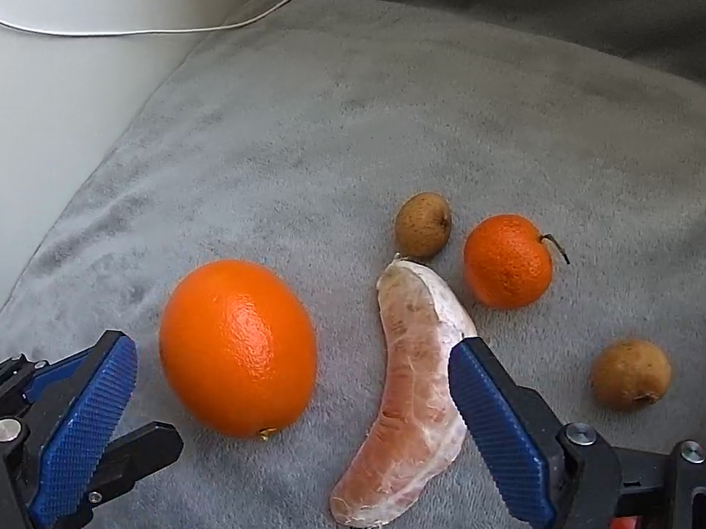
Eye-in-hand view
Question: Compared with panning left, does panning the camera right carry less or more chance of the large orange seen at x=239, y=345 blocking the middle of the view?
1) more
2) less
Answer: 2)

Question: Reading the photo left to right like a line of English text, do you come to the light grey plush cushion seen at x=493, y=87 before or after the photo's centre?
1) after
2) before
Answer: 1)

Question: Suppose I flip the picture like a mirror. Where does the large orange seen at x=239, y=345 land relative to the peeled pomelo segment seen at x=416, y=437: left or right?
1) right
2) left
Answer: 1)

Question: Trimming the image upward from its lower edge, which of the large orange seen at x=239, y=345 or the peeled pomelo segment seen at x=416, y=437 is the first to be trimmed off?
1) the large orange
2) the peeled pomelo segment
Answer: 2)

